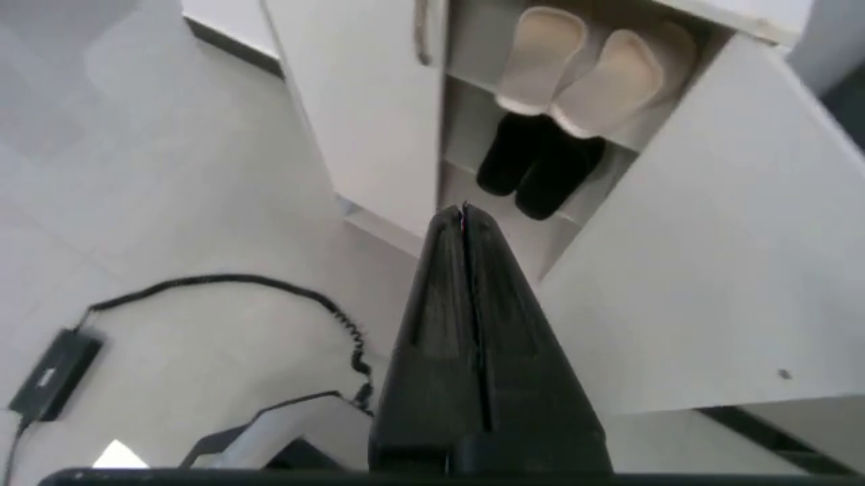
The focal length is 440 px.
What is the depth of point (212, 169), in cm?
120.6
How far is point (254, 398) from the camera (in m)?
1.007
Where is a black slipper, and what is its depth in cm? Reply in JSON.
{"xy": [503, 159], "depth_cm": 77.2}
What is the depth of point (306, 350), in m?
1.045
